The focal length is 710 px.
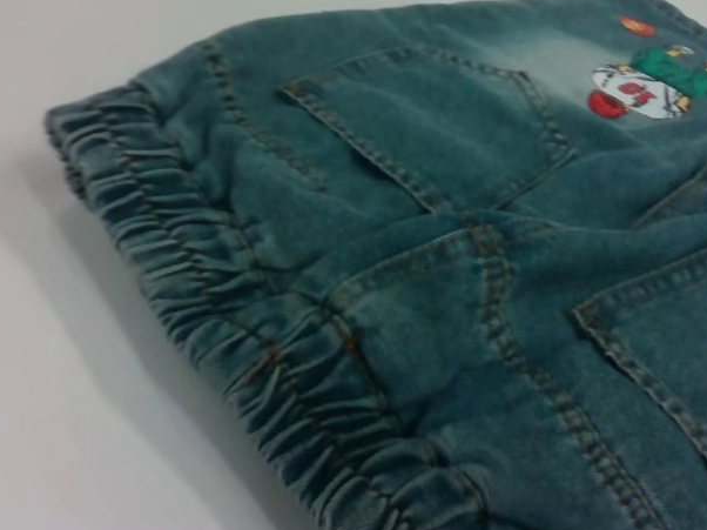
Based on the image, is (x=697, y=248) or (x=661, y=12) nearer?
(x=697, y=248)

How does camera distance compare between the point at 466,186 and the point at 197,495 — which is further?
the point at 466,186

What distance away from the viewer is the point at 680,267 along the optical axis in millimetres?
312

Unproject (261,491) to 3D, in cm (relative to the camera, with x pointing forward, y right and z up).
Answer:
(21.8, -2.8, -6.9)

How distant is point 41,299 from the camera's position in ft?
0.806

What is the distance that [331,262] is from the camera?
0.887 feet

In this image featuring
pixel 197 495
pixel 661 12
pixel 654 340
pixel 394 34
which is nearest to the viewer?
pixel 197 495

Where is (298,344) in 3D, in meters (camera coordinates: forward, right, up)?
(0.240, -0.018, -0.027)

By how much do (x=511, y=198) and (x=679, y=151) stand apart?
0.118 m

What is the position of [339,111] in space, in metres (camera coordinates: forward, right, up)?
(0.350, -0.007, 0.075)

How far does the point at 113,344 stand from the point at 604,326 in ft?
0.596

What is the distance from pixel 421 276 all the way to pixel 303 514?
9.9 centimetres

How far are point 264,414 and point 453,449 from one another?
6.1cm

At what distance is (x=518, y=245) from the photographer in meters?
0.293

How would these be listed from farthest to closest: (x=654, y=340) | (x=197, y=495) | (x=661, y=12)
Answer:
(x=661, y=12) → (x=654, y=340) → (x=197, y=495)

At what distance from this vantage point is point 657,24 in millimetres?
556

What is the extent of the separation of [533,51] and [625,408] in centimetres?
28.6

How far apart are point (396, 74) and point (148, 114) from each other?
0.145 metres

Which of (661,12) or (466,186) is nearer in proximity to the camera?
(466,186)

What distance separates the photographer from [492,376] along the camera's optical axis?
0.251 m

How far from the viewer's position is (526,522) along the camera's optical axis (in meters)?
0.218

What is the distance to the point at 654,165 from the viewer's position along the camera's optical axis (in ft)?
1.202

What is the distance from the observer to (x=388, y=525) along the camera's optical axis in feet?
0.691
